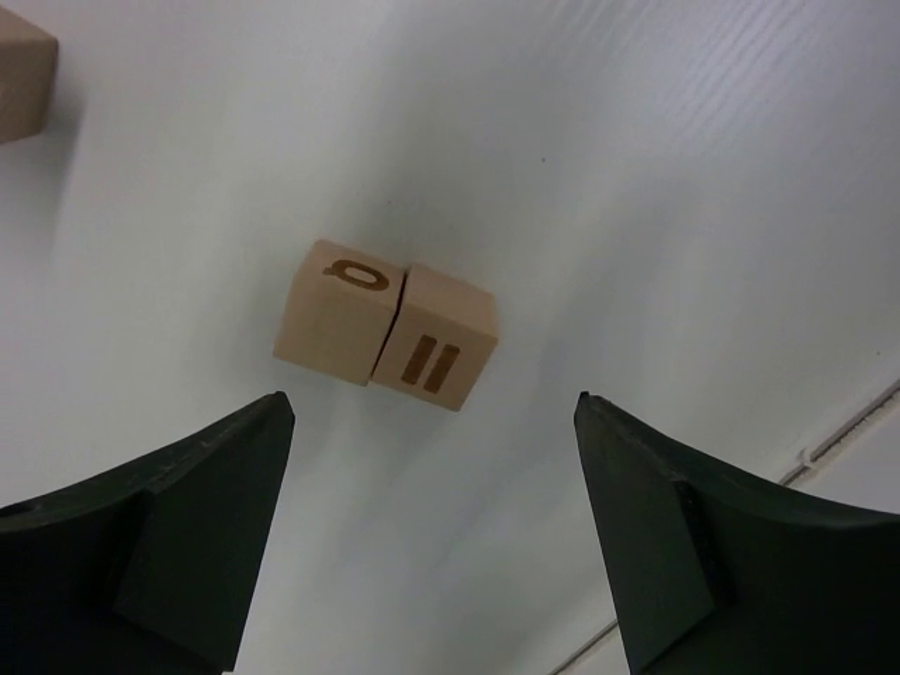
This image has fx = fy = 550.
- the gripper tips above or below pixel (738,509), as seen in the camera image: above
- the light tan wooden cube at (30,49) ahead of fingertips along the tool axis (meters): 0.07
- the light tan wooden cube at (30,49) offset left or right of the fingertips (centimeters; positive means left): 10
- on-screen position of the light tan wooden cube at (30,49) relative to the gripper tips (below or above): above
